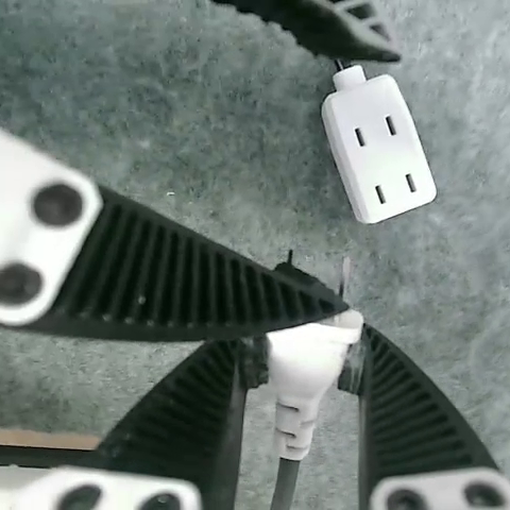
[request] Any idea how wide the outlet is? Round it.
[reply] ~0.03 metres
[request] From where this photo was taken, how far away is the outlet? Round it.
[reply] ~0.18 metres
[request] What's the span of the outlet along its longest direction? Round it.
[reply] ~0.06 metres
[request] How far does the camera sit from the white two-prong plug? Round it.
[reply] ~0.12 metres
